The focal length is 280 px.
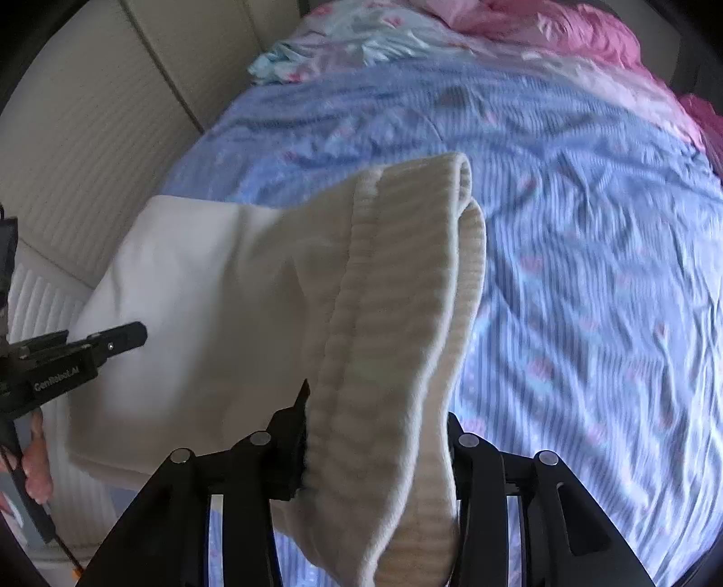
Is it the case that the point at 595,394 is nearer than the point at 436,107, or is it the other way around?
the point at 595,394

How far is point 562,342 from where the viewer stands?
174 millimetres

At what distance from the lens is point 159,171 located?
754 millimetres

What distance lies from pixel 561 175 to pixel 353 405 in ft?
1.010

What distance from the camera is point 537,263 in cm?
19.8

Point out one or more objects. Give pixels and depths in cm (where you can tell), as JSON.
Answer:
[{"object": "pants", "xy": [217, 294]}, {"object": "blue patterned bedsheet", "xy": [587, 270], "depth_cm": 18.7}, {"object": "ribbed waistband", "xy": [398, 316], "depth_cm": 7.7}]

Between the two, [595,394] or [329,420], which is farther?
[595,394]

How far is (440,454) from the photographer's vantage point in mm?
64

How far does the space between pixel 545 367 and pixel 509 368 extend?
0.031 m

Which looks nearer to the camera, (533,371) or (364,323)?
(364,323)

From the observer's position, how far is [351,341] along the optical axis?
0.084 meters

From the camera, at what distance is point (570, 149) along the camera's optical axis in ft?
0.694

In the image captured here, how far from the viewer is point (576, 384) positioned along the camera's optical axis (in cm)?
16.1

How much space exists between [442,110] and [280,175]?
0.643 ft

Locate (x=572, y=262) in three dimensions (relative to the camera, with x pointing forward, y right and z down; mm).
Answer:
(192, 183, -42)

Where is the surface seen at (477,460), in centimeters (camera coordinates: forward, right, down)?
(6.3, 3.0, 4.1)

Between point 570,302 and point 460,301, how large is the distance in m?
0.152

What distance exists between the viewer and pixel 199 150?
1.227ft
